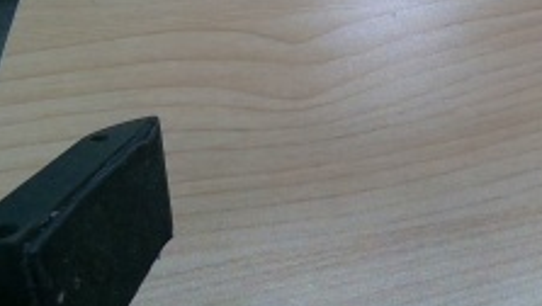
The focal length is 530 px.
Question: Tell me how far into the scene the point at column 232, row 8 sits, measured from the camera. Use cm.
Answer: 18.6 cm

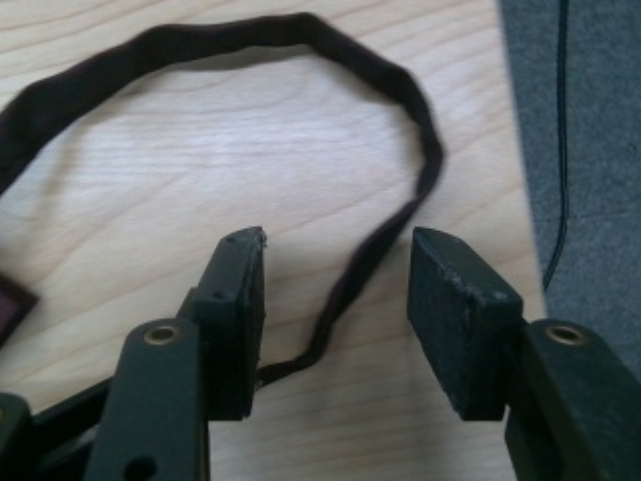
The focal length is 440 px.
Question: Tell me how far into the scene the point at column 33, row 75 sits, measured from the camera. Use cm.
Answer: 11.1 cm

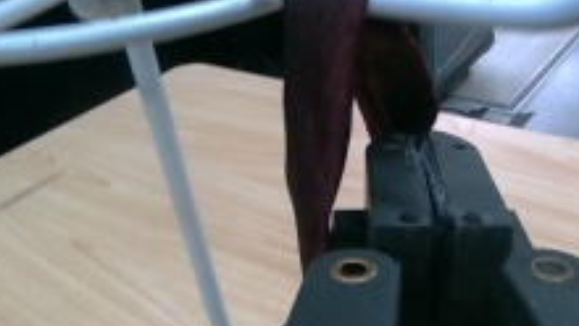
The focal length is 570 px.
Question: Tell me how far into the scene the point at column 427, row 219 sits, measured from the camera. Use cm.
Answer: 8.1 cm

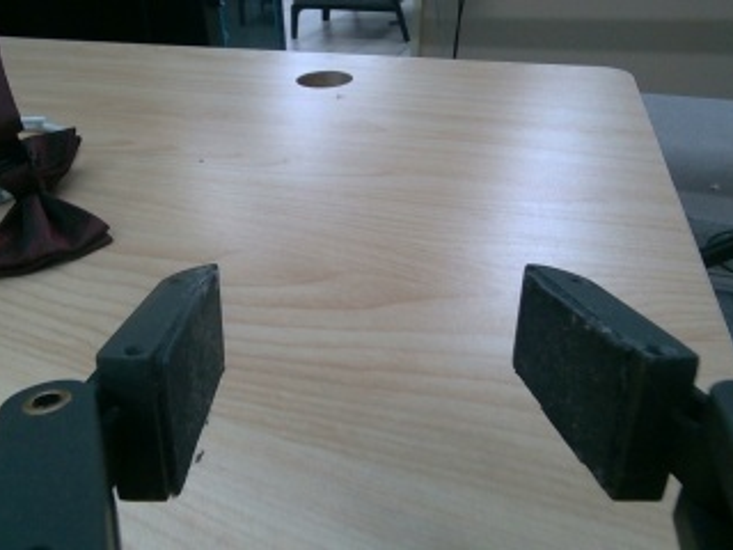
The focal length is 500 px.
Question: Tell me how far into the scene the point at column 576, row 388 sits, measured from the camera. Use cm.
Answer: 8.3 cm

